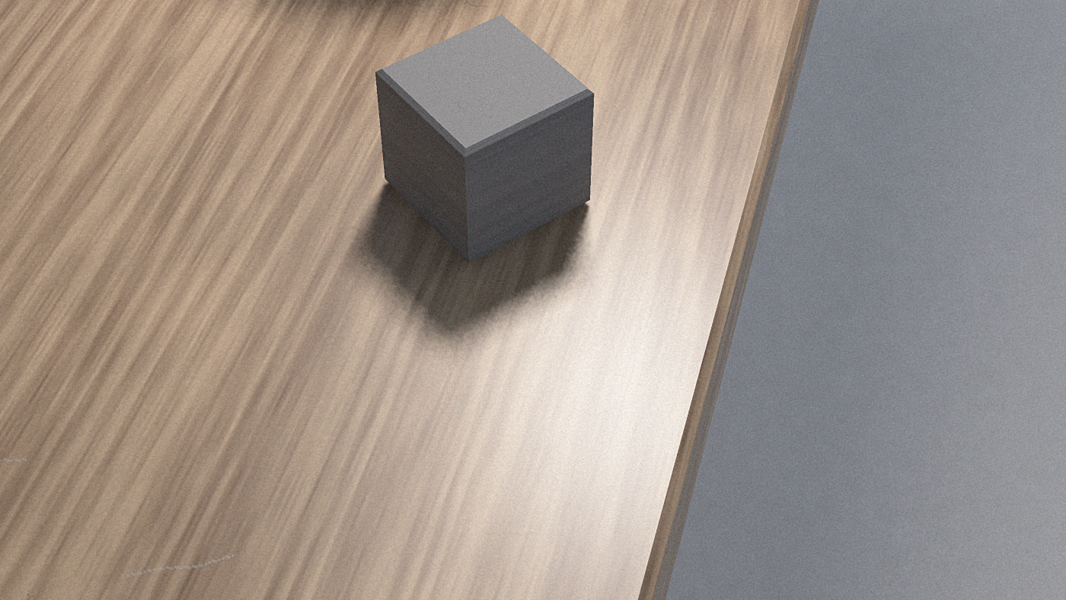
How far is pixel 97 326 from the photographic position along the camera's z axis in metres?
0.277

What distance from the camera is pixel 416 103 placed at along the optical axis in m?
0.275

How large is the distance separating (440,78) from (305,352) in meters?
0.053

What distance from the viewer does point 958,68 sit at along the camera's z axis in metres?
1.507

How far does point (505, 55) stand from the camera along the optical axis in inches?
11.18

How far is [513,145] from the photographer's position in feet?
0.897

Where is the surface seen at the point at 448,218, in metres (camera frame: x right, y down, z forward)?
(-0.015, -0.014, 0.284)

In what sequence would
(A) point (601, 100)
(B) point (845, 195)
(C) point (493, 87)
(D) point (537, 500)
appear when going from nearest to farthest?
(D) point (537, 500) < (C) point (493, 87) < (A) point (601, 100) < (B) point (845, 195)

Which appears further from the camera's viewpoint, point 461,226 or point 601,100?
point 601,100

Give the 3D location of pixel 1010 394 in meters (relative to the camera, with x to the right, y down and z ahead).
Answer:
(0.370, 0.073, 1.242)

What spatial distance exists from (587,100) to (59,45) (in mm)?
119

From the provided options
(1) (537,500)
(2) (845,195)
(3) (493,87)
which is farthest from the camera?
(2) (845,195)

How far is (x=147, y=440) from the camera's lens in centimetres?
26.1

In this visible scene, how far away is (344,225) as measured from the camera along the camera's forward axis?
0.294 metres

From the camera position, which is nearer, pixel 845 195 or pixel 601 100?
pixel 601 100

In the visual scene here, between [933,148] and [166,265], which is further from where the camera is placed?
[933,148]

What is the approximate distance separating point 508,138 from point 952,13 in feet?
4.527

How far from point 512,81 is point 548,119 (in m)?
0.010

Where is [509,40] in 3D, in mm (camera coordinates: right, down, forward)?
(-4, -46, 287)

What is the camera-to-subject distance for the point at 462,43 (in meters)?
0.286

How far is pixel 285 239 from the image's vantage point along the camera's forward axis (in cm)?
29.2

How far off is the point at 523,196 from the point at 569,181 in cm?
1.1
